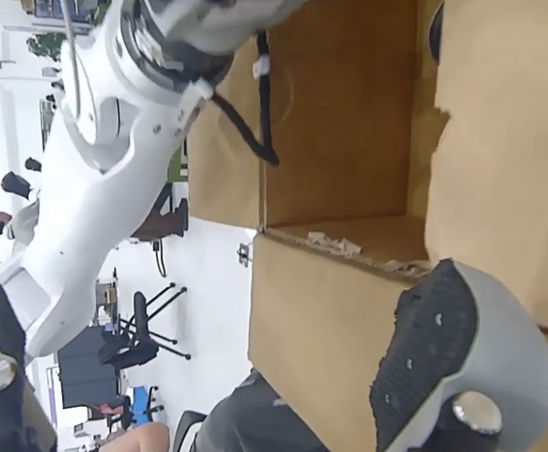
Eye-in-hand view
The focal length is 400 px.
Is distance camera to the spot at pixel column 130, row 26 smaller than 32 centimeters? Yep.
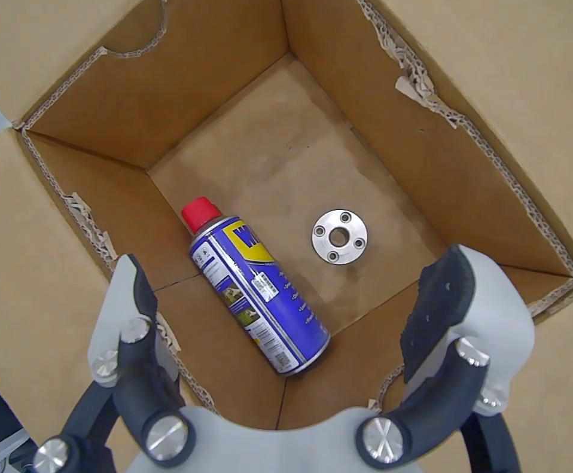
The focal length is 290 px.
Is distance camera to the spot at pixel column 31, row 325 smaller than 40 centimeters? Yep.
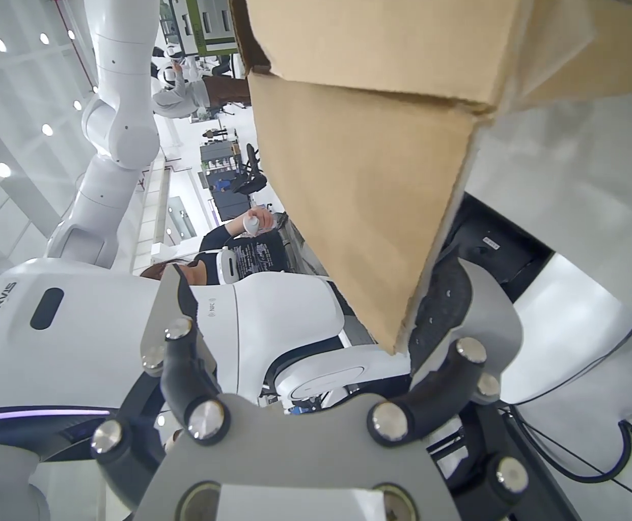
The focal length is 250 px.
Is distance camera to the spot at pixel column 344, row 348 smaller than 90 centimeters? Yep.
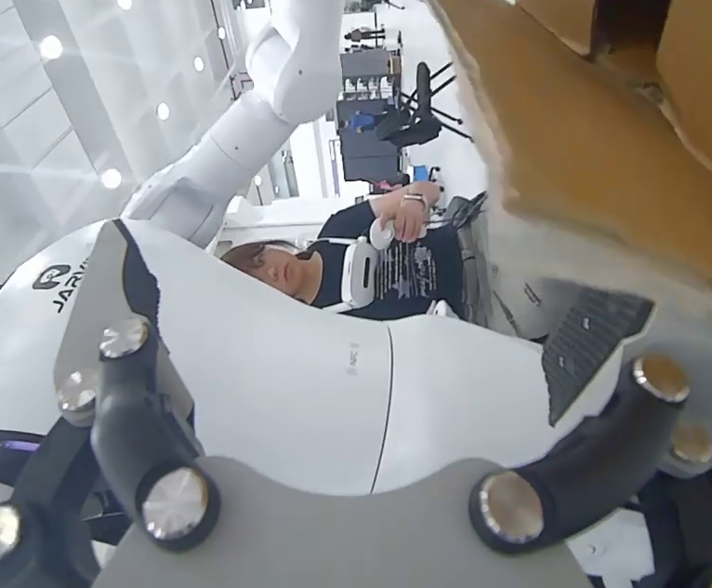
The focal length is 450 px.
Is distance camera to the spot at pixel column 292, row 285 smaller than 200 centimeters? Yep.
